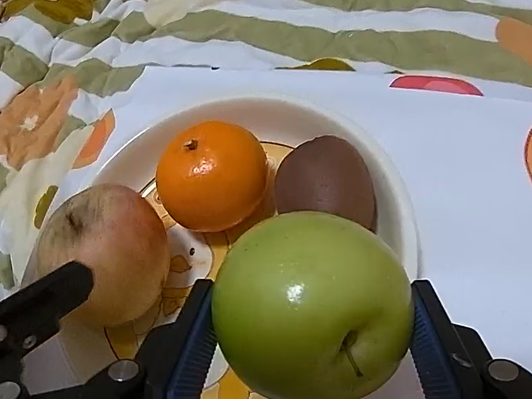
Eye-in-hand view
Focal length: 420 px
<question>If the arm carries something sideways from the small orange fruit near x=212, y=171 to the green apple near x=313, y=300, which direction does it move across the picture, left or right?
Options: left | right</question>
<answer>right</answer>
<question>Which sideways nudge to the green apple is the risky one with the small orange fruit near x=212, y=171 nearby, left or right from the camera's view?
Options: right | left</question>
<answer>left</answer>
<question>If a scanner read this picture from top to bottom, which of the small orange fruit near x=212, y=171 or the green apple would get scanned last?
Options: the green apple | the small orange fruit</question>
<answer>the green apple</answer>
